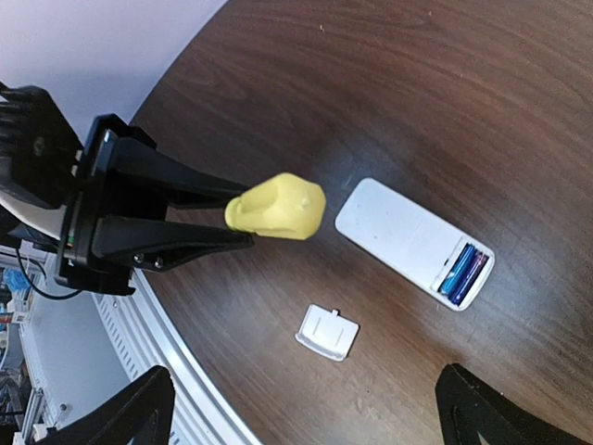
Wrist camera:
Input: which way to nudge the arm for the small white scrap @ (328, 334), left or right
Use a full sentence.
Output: For alignment with the small white scrap @ (328, 334), the direction of travel is right.
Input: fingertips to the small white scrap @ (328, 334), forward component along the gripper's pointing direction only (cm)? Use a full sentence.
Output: Looking down the gripper's axis, the fingertips are behind the small white scrap @ (328, 334) by 13.9 centimeters.
